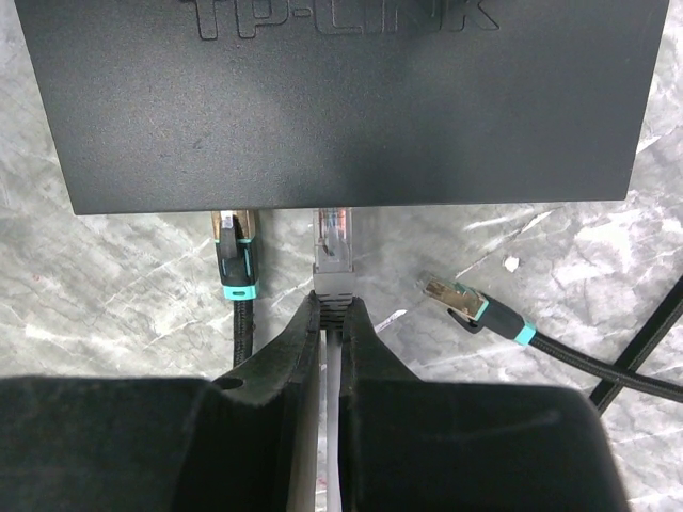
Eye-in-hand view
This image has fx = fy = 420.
Say how far the point at [401, 17] is from the point at [222, 43]. [inches]
Answer: 1.7
What's nearer the camera in this picture, the point at [514, 102] or the point at [607, 219]?
Answer: point at [514, 102]
Depth comparison between the point at [192, 234] and the point at [401, 17]: which is farther?
Answer: point at [192, 234]
What is the direct line distance between the point at [514, 102] and the point at [306, 191] in inches?
Answer: 2.3
what depth is the point at [323, 304] at
[inches]
Answer: 5.3
Any idea how far the point at [192, 234] is from the point at [607, 219] in inches?
Answer: 5.7
